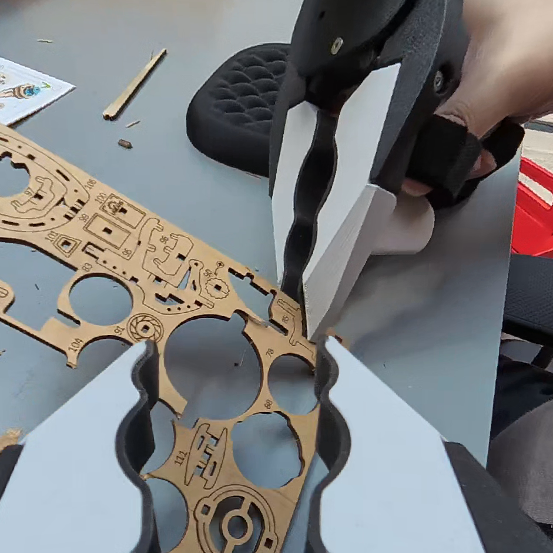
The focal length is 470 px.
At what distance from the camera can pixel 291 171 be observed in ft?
0.741

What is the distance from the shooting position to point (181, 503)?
161mm

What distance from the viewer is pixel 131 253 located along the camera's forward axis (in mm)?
183

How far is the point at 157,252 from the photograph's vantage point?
188mm

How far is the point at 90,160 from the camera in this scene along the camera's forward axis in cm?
30.7

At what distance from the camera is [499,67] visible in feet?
0.699
